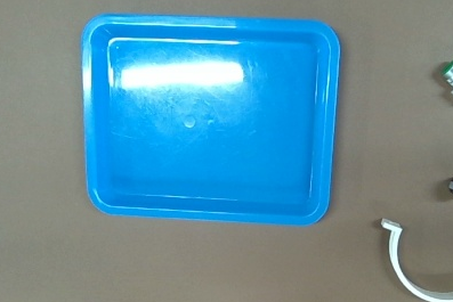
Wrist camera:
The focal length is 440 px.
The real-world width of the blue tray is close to 33.1 centimetres.
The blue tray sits 60.3 centimetres from the camera.
